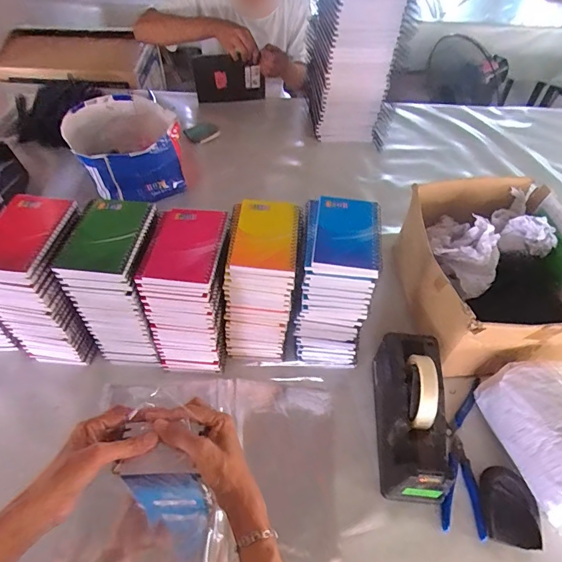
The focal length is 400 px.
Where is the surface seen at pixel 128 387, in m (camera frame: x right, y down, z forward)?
(-0.224, 0.157, 0.592)

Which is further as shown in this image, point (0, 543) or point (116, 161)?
point (116, 161)

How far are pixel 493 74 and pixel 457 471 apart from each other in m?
1.39

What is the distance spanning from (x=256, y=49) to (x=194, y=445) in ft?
2.94

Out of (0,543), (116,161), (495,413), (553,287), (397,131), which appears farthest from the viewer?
(397,131)

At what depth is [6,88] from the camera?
3.277 ft

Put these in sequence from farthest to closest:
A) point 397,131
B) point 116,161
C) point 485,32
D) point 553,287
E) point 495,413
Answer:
point 485,32
point 397,131
point 116,161
point 553,287
point 495,413

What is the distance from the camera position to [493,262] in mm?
615

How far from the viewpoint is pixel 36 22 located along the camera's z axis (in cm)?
92.3

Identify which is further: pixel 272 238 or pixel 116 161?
pixel 116 161

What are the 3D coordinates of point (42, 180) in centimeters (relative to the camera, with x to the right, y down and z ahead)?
(-54.2, -22.7, 91.5)

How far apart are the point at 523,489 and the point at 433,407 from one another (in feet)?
0.50

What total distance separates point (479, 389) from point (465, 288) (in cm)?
15.0

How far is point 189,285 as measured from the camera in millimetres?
478

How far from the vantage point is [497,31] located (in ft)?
4.64

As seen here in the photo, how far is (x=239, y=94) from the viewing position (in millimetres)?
1071

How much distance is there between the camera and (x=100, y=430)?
16.85 inches

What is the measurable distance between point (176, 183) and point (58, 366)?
0.41m

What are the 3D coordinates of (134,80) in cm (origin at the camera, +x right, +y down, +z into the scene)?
(-38.7, -53.0, 106.7)

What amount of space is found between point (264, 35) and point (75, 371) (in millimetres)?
947

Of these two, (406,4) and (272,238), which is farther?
(406,4)

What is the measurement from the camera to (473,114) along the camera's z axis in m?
1.09

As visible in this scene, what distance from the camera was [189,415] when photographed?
44.5 cm
